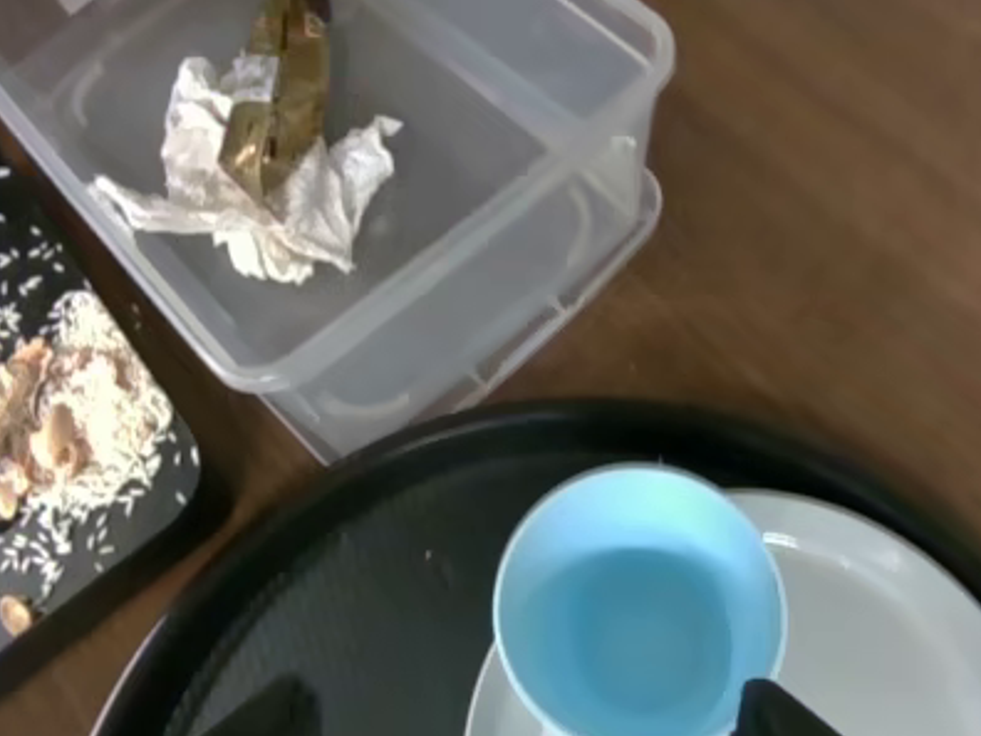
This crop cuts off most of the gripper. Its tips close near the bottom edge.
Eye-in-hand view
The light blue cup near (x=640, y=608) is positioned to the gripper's right.
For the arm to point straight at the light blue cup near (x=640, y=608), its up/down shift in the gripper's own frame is 8.5 cm down.
